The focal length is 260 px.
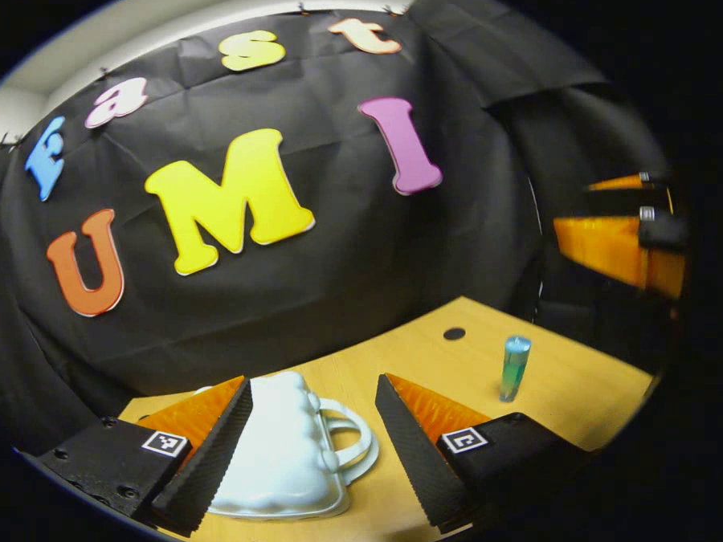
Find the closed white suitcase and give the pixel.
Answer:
(287, 460)

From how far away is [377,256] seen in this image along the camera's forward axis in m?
0.608

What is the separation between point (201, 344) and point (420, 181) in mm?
722

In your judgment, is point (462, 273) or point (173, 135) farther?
point (462, 273)

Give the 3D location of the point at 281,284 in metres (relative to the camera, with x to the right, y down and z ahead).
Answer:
(-0.178, 0.035, 0.554)

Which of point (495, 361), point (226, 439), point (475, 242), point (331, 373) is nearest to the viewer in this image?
point (226, 439)

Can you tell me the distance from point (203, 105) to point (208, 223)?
1.271 feet

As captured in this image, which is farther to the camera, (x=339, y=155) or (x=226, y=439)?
(x=339, y=155)

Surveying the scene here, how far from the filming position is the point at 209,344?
0.525 metres

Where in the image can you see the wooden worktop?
(576, 380)

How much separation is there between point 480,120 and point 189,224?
89.5cm

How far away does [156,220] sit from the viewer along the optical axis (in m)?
0.454

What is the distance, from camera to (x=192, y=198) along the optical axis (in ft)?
1.554

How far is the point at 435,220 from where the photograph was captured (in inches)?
25.14

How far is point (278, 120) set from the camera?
50.5 cm

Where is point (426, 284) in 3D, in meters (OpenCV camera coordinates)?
(0.171, 0.040, 0.661)

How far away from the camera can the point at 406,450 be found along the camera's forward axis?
3.13 inches

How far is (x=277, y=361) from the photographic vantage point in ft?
1.907

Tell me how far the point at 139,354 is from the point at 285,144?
739 millimetres
